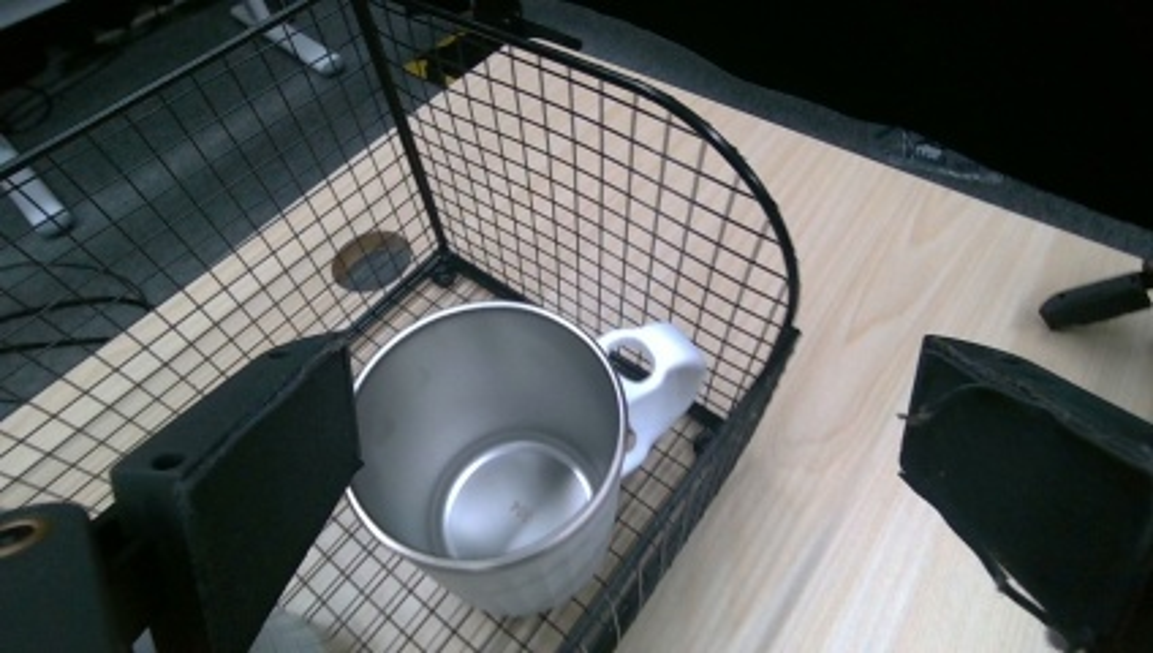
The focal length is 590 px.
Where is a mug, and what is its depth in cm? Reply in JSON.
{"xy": [509, 428], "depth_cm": 27.0}
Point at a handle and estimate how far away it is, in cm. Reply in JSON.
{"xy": [659, 395], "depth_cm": 19.7}
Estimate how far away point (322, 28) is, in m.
1.73
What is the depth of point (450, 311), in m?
0.20
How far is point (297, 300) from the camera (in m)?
0.35
